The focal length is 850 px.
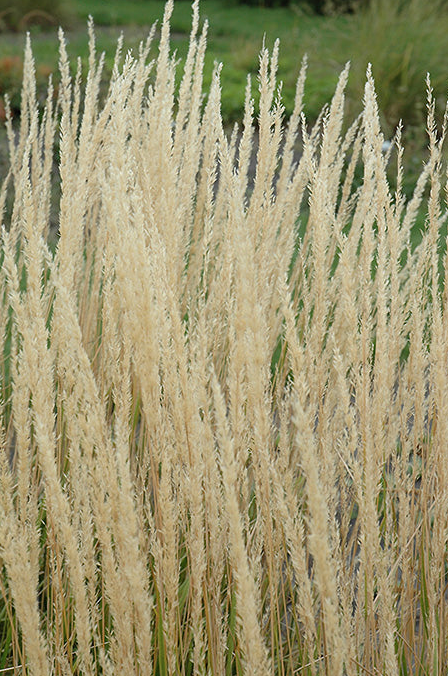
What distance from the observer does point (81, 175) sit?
74.8 inches

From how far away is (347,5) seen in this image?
42.3ft

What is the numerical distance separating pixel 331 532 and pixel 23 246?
0.73 m

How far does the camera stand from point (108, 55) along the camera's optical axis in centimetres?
902

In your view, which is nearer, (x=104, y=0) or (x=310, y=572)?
(x=310, y=572)

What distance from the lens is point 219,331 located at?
6.15 ft

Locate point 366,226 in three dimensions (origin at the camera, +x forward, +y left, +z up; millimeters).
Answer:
(1420, -236, 184)

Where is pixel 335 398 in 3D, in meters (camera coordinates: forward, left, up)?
(2.01, -0.26, -0.14)

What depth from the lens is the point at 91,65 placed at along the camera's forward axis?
8.21 ft

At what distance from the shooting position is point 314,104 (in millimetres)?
7649

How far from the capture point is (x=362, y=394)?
55.8 inches

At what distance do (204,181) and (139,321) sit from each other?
1392 millimetres

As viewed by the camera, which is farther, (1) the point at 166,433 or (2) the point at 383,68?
(2) the point at 383,68

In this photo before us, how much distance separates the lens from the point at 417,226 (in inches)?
223

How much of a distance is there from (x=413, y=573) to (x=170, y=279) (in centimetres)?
69

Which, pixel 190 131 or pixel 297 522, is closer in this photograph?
pixel 297 522

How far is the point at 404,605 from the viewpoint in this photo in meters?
1.52

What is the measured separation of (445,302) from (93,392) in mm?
662

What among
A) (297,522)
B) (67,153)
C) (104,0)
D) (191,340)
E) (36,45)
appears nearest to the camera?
(297,522)

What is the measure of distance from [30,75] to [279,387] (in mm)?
1242

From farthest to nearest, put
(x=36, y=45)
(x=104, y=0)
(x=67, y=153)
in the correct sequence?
(x=104, y=0) > (x=36, y=45) > (x=67, y=153)

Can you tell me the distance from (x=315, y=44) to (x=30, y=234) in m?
7.75

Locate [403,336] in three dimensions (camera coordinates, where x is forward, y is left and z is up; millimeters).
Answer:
(2017, -423, 3)
